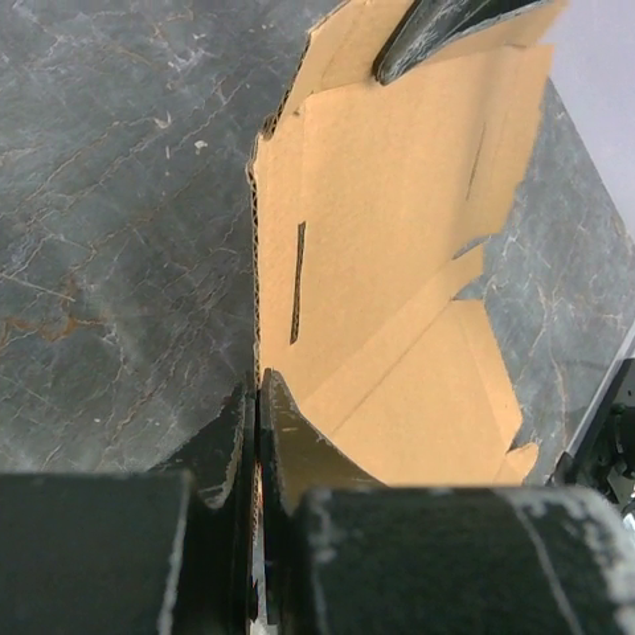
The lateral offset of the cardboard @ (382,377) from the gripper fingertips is 7 cm to the right.
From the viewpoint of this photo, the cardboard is 30 cm away.
